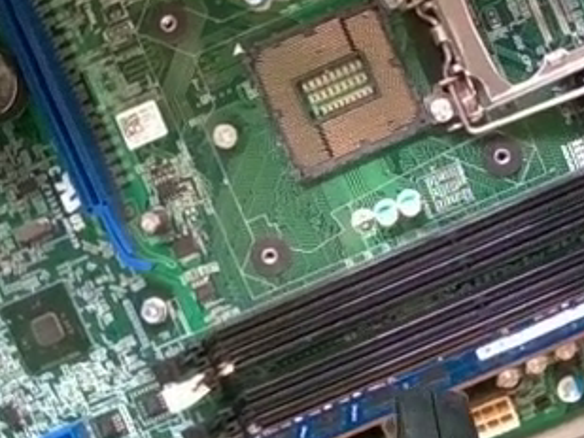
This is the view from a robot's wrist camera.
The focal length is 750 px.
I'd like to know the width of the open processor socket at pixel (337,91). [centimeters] 4.0 cm
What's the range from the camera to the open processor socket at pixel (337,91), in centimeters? 22.0 cm
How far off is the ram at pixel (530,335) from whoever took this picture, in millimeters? 196 mm
